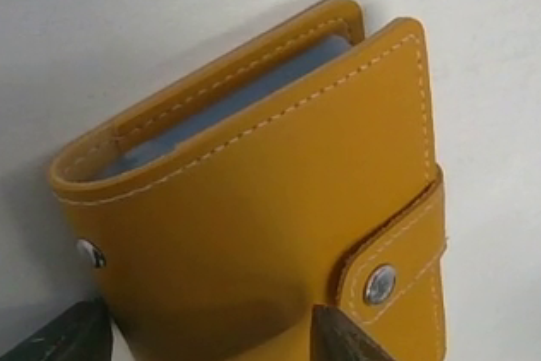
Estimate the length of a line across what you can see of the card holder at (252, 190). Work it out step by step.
Actual size: about 7.6 cm
Edge pixels: (126, 336), (440, 179)
Size in the image = sqrt((440 - 126)^2 + (336 - 179)^2) = 351 px
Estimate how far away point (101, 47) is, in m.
0.127
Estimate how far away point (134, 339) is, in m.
0.145
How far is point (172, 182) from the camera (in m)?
0.124
